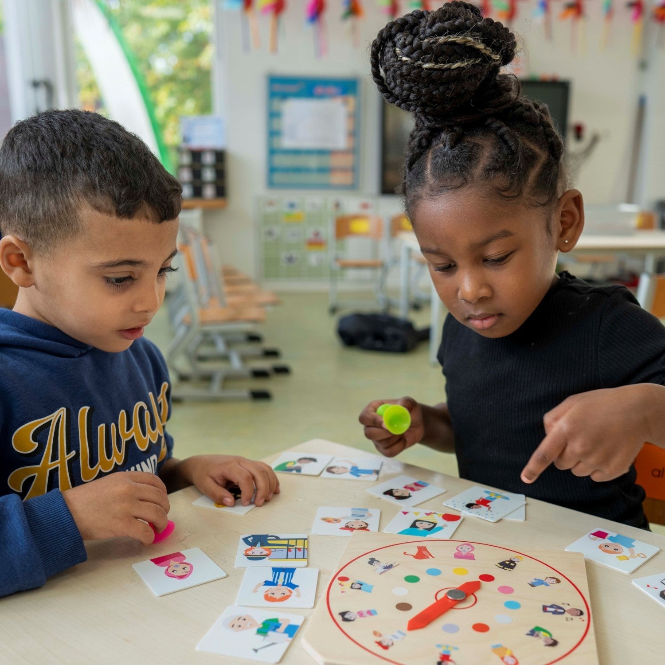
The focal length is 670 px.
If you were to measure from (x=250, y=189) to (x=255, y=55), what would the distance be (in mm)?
1188

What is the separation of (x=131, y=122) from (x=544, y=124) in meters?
5.52

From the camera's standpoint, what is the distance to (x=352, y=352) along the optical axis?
4.22 m

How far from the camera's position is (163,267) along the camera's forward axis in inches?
32.5

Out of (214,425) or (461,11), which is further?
(214,425)

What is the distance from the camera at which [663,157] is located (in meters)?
6.66

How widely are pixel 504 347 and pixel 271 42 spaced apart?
18.8 ft

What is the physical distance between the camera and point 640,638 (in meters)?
0.56

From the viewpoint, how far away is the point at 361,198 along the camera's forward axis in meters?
6.44

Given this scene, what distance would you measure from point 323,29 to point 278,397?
4133mm

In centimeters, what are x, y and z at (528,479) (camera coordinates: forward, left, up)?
(70, -20, -15)

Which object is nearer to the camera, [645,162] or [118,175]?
[118,175]

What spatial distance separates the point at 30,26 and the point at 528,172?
15.8 feet

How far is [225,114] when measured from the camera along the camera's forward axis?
613cm

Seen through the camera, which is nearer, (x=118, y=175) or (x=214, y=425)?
(x=118, y=175)

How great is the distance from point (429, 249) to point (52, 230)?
18.0 inches

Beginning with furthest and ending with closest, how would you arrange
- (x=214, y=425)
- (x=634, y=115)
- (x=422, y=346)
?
(x=634, y=115)
(x=422, y=346)
(x=214, y=425)

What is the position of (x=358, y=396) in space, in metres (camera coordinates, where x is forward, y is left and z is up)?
(3.32, -0.13, -0.32)

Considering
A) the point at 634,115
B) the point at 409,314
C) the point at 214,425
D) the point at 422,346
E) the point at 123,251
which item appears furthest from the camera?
the point at 634,115

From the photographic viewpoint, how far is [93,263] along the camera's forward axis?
29.8 inches

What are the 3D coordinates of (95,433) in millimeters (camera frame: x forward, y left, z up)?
(849, 301, -129)

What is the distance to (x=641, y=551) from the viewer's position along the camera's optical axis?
2.32 feet

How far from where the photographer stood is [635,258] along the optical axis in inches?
247
